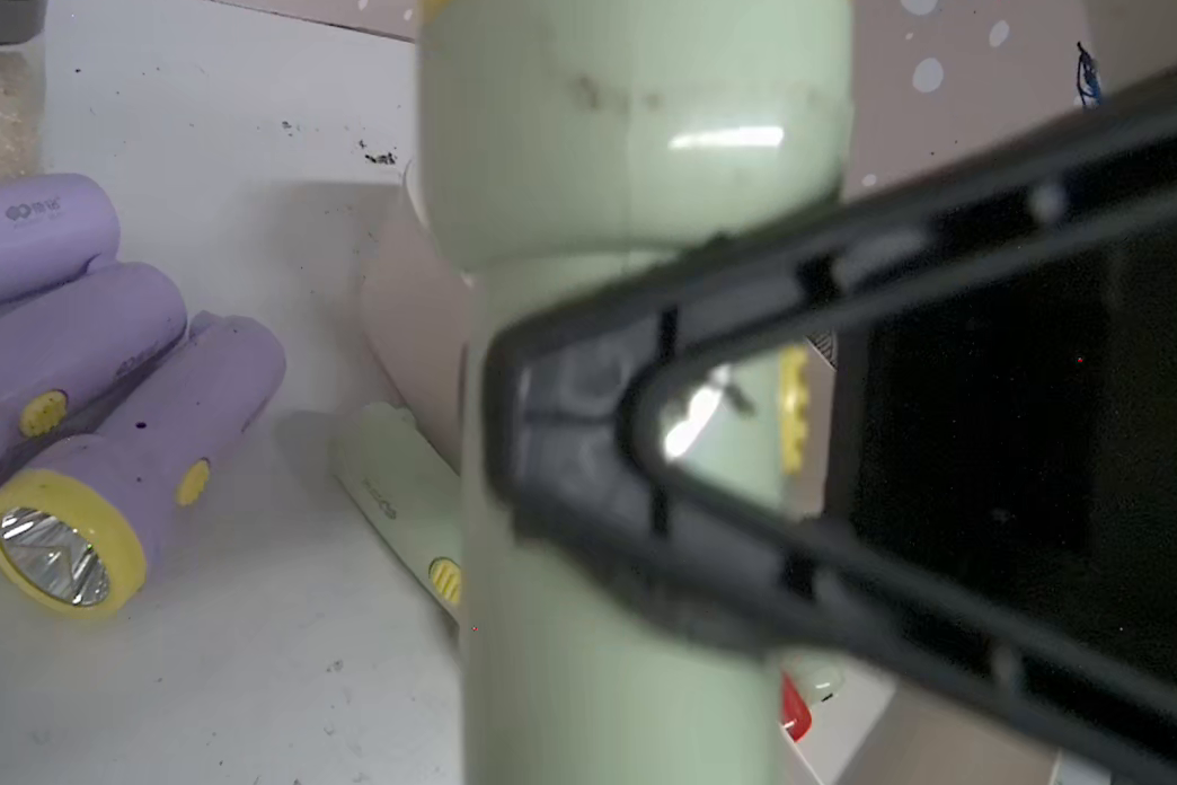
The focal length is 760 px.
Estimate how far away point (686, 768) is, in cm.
7.5
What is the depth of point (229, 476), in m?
0.294
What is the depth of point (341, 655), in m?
0.273
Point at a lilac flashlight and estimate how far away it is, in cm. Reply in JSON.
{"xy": [77, 525], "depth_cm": 20.7}
